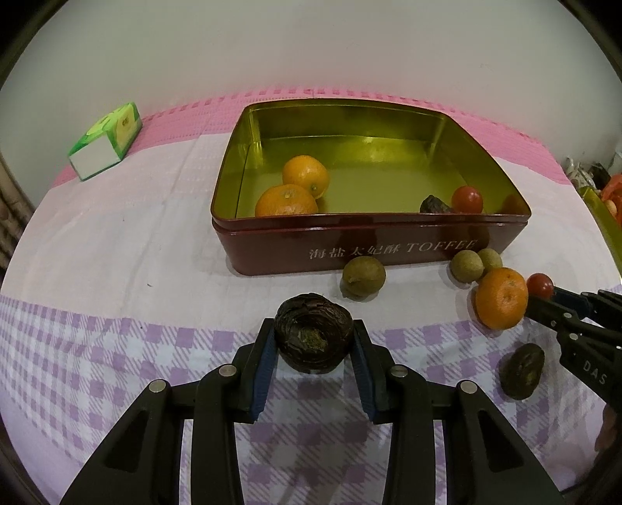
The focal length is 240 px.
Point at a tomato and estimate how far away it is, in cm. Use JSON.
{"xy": [467, 200], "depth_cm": 16.4}
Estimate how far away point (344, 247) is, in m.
0.136
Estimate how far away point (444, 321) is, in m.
0.136
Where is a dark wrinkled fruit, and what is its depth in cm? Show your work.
Position in the image: (314, 330)
Edges: (275, 333), (353, 333)
Size in pixels = 353 - 275 = 78 px
True size ≈ 3.6 cm
Distance from the camera = focal length · true size / size in pixels = 240 · 3.6 / 78 = 11.1 cm
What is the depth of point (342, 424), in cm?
10.6
